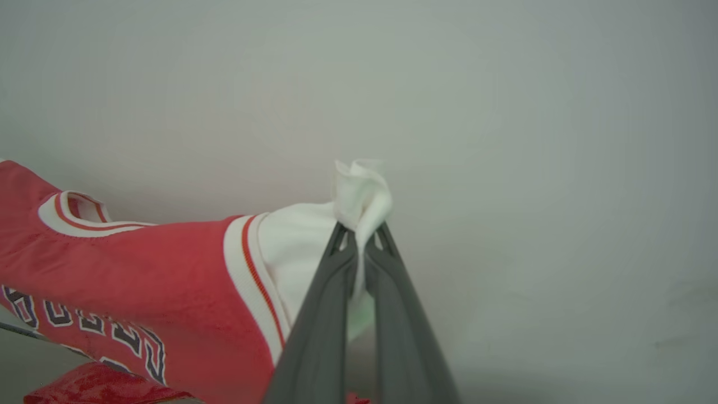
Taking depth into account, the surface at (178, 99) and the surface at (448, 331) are 39 centimeters apart.
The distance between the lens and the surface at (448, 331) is 35 centimeters.
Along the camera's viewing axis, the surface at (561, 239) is 26 centimeters out.
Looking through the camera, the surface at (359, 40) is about 20 centimeters away.
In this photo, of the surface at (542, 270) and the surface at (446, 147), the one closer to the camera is the surface at (446, 147).
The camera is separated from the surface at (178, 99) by 23 centimeters.
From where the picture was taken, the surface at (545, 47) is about 19 centimeters away.
